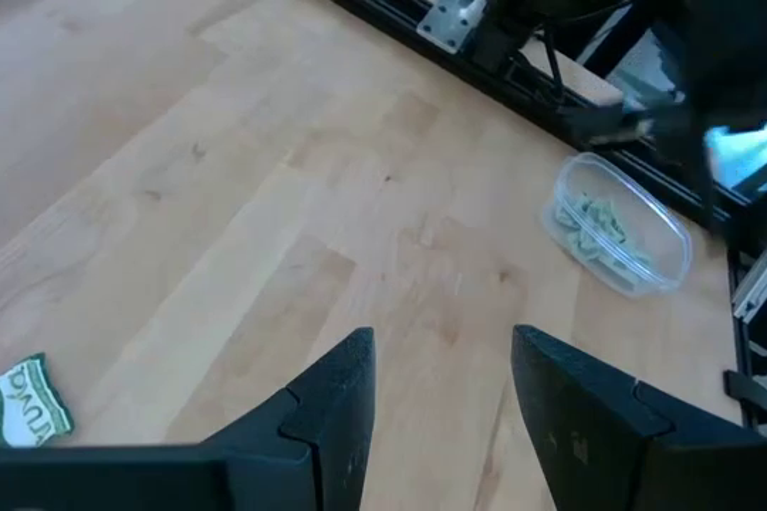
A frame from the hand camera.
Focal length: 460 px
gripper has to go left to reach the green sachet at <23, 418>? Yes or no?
Yes.
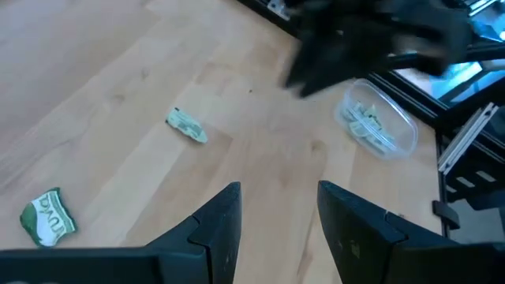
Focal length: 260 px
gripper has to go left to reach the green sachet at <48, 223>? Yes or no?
Yes.
